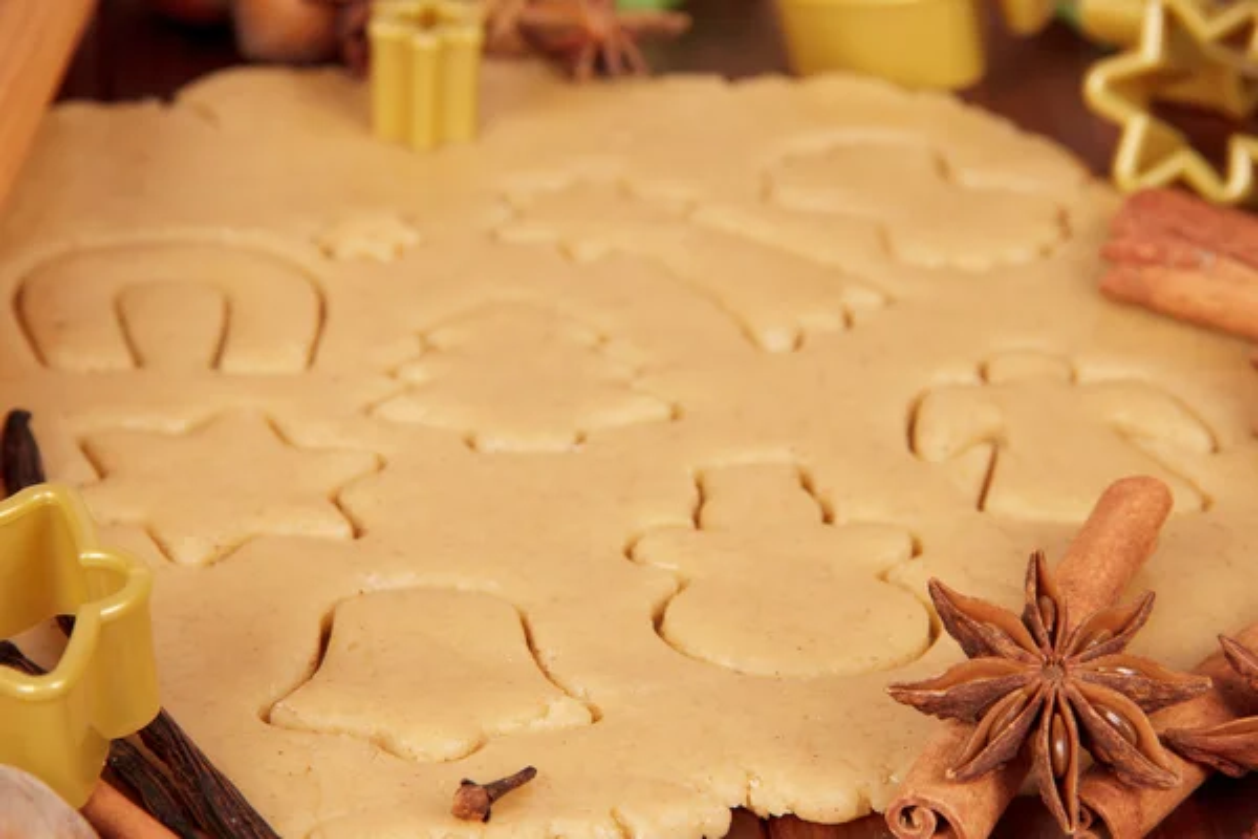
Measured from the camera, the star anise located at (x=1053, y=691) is 366 mm away.
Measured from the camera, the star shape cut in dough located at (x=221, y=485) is 423 mm away.
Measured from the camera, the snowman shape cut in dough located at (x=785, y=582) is 409 mm away.
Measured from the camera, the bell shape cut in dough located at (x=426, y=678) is 388 mm away.
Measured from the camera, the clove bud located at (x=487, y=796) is 364 mm away.
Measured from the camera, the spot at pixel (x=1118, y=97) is 517 mm away.
